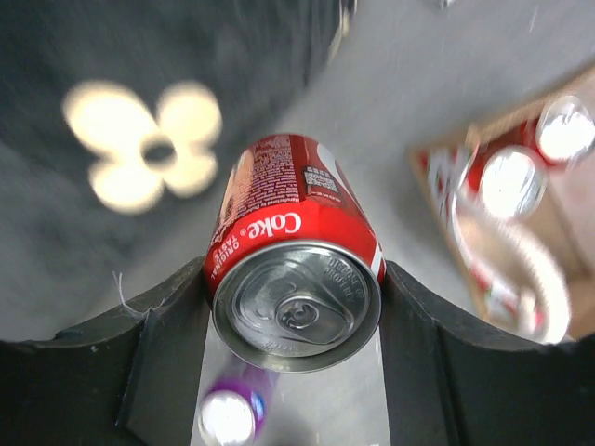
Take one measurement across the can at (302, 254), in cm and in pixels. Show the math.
Real size: about 5.9 cm
Opposite edges: (211, 243), (385, 265)
Apparent size = sqrt((385 - 211)^2 + (265 - 243)^2) = 175 px
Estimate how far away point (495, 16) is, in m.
0.413
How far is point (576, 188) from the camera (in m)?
0.407
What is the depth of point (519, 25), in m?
0.411
